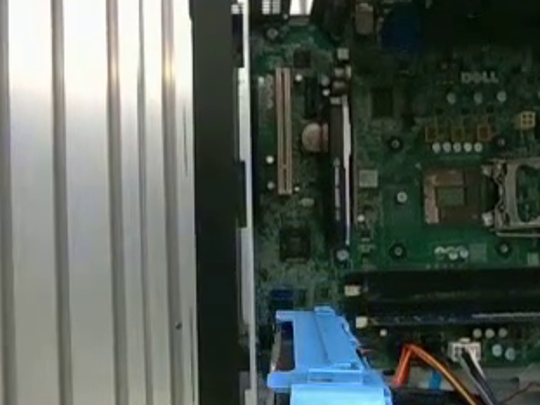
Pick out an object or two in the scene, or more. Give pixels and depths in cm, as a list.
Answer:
- slatted table (61, 225): 49.5 cm

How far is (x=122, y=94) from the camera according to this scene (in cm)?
50.0

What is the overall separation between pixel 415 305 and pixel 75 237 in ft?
0.799

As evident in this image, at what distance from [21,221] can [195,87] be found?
0.768 feet

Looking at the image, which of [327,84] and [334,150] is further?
[327,84]

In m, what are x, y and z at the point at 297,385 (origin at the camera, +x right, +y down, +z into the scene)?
(0.006, 0.036, 0.137)

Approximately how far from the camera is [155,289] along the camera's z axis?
19.42 inches

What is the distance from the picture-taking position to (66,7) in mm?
503

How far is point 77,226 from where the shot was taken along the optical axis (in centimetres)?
49.5

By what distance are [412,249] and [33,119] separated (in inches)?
11.20

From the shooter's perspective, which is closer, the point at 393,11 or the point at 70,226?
the point at 393,11

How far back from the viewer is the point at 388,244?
0.475 meters

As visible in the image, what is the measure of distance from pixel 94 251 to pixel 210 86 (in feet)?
0.710

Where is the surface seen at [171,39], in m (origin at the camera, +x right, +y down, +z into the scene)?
(-0.071, -0.118, 0.502)

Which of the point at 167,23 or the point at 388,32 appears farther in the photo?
the point at 167,23

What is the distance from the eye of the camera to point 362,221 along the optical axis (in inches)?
18.67

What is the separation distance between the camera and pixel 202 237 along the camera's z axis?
318 mm

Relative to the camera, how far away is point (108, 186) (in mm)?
497
